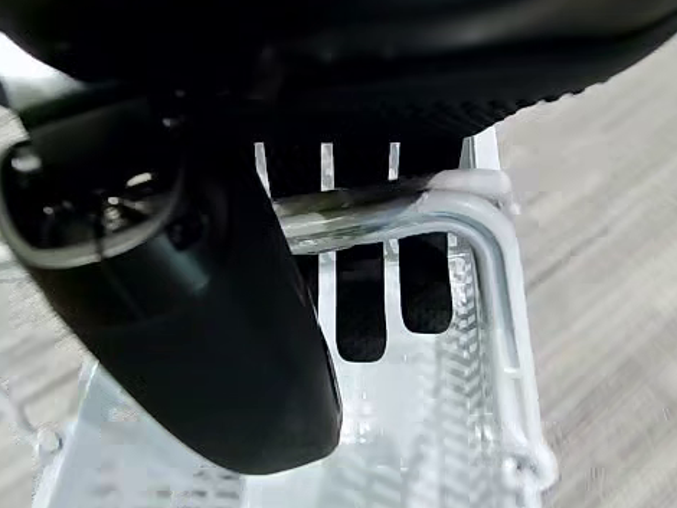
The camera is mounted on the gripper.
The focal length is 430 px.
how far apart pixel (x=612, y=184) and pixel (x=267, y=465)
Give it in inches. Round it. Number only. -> 35
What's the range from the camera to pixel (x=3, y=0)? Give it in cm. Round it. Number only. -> 5
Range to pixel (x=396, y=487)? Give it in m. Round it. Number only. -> 0.40
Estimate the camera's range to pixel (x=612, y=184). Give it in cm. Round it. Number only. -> 79
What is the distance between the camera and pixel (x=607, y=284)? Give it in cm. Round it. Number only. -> 69
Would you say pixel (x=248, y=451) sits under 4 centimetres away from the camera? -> nope
